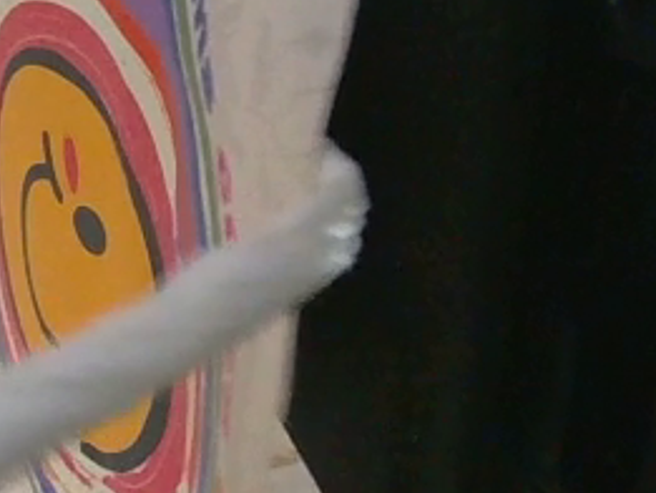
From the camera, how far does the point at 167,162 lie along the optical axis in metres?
0.11

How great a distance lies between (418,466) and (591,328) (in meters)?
0.02

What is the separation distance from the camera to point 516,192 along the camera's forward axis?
0.07m

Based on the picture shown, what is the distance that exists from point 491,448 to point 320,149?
2.7 cm

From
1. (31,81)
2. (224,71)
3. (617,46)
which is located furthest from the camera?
(31,81)

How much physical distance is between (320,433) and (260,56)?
0.04 meters

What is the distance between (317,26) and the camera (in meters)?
0.07

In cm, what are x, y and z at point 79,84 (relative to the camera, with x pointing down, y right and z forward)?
(-2.2, -3.3, 12.8)

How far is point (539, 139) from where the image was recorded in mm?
68

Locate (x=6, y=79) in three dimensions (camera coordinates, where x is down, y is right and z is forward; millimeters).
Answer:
(-27, -51, 151)

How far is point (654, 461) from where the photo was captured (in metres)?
0.07

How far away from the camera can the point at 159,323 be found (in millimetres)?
68

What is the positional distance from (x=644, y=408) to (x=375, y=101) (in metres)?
0.03

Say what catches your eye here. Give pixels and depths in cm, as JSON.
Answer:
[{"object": "paper bag", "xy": [114, 142], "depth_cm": 12.1}]

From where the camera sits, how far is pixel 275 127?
3.01 inches

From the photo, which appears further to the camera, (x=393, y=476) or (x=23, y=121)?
(x=23, y=121)

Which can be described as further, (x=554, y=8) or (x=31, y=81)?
(x=31, y=81)

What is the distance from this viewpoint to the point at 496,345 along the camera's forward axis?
2.95 inches
